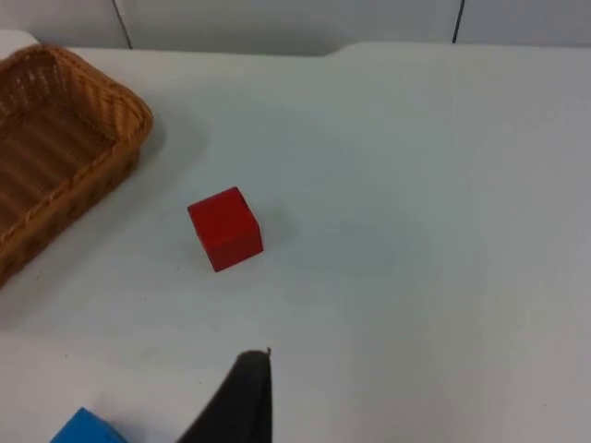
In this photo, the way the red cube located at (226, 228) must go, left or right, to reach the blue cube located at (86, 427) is left.
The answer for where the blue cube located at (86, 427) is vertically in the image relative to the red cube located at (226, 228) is down.
